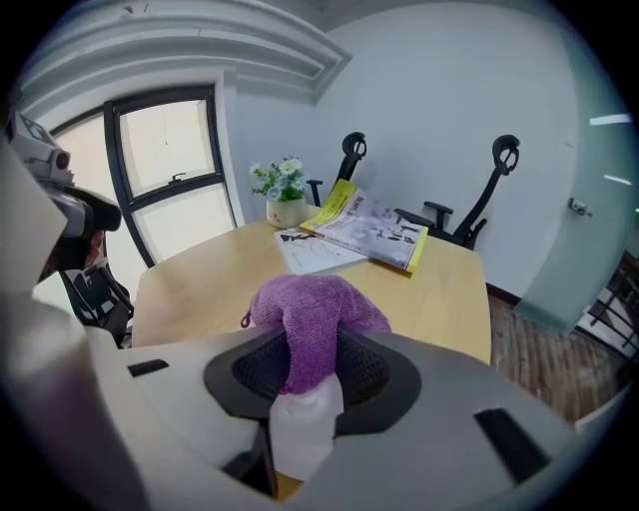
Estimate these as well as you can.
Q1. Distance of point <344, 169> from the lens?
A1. That's 87.7 centimetres.

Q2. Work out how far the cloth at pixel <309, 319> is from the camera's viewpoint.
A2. About 8.7 centimetres from the camera.

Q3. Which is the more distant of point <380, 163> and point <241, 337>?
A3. I think point <380, 163>.

